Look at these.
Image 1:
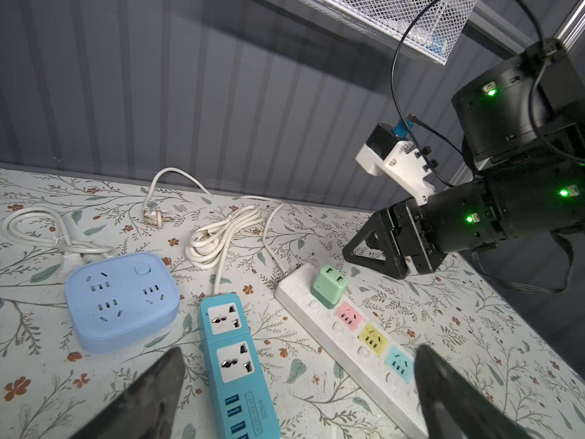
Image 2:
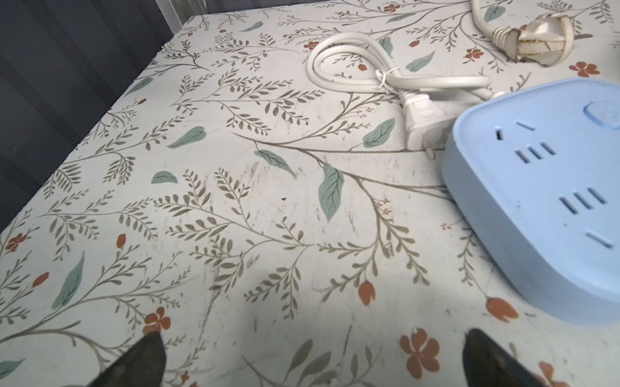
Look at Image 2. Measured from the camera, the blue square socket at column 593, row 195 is 11.4cm away.
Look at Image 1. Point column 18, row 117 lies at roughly 41.8cm from the camera.
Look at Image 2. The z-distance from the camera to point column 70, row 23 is 29.0cm.
